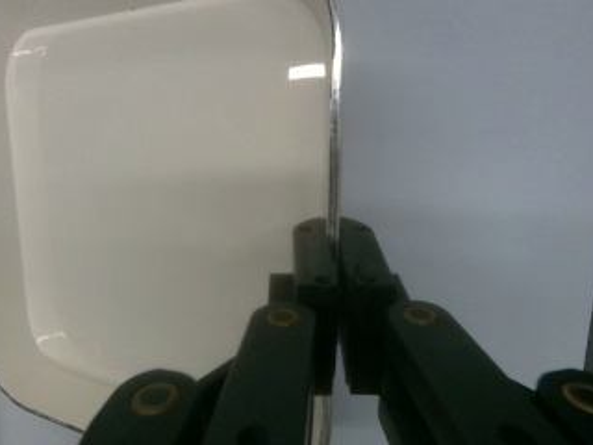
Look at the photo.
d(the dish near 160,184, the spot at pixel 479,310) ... 0.143 m
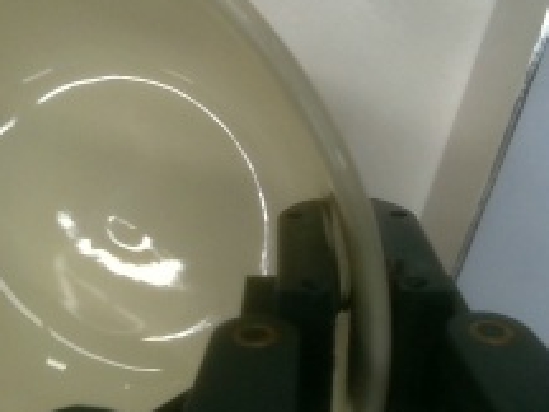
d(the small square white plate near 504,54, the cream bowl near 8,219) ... 0.138 m
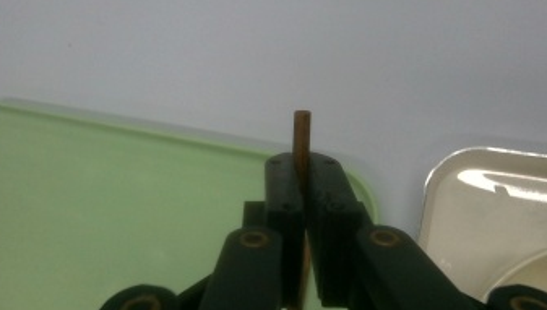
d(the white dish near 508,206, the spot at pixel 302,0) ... 0.200 m
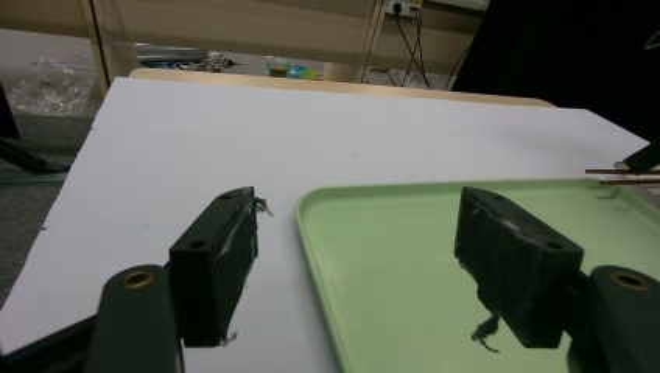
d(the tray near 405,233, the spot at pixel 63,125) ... 1.681 m
